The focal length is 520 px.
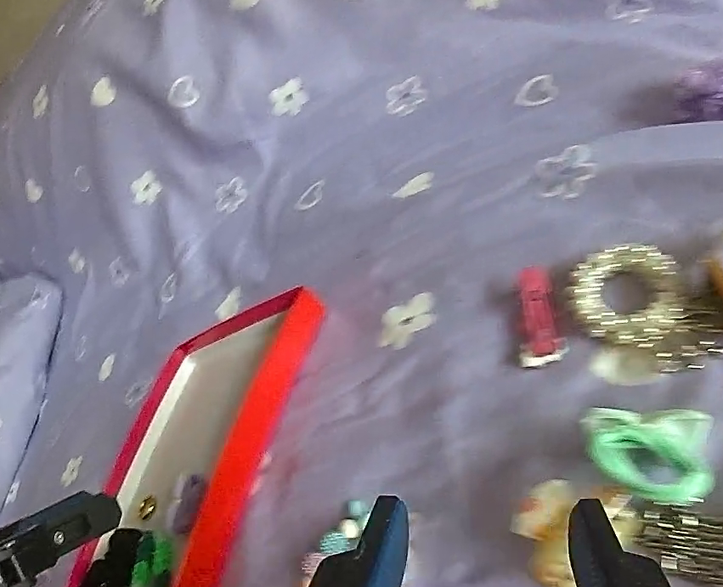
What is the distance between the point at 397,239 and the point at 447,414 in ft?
0.582

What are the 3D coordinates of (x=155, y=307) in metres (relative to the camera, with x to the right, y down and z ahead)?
(-0.276, 0.009, 0.662)

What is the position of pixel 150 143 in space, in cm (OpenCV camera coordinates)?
(-28.8, -20.5, 64.3)

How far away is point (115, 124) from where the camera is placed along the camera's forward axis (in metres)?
0.638

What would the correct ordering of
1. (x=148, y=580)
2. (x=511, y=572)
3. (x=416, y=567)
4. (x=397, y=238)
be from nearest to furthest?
1. (x=511, y=572)
2. (x=416, y=567)
3. (x=148, y=580)
4. (x=397, y=238)

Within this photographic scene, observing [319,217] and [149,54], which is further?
[149,54]

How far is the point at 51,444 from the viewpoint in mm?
648

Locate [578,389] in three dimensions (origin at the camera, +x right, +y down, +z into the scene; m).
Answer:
(0.097, 0.042, 0.217)

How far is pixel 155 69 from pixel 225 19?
0.105 m

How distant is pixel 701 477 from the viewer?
0.140 meters

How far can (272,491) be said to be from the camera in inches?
11.74

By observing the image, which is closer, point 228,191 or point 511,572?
point 511,572

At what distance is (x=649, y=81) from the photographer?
1.172 ft

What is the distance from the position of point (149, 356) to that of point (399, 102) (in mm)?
403

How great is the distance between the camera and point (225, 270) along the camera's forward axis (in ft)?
1.950

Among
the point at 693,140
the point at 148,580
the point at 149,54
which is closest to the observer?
the point at 693,140

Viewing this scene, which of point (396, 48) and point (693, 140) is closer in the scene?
point (693, 140)

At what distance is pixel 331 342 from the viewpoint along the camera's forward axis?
0.373 meters

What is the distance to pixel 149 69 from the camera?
59.0cm

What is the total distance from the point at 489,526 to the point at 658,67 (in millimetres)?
386

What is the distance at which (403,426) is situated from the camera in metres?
0.269

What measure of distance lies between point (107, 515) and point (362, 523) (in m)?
0.131

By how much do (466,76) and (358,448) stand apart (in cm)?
38.7
